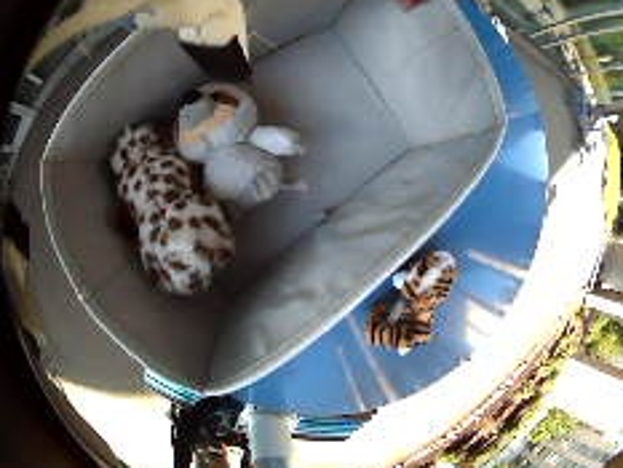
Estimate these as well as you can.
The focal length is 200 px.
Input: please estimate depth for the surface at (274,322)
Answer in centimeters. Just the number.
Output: 14.6
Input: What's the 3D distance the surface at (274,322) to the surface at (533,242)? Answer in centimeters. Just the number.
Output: 72.8
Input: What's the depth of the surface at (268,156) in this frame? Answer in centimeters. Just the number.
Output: 18.6
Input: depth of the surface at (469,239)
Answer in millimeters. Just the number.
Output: 322
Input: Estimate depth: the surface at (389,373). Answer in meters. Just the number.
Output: 0.369
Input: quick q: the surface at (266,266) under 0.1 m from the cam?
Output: no
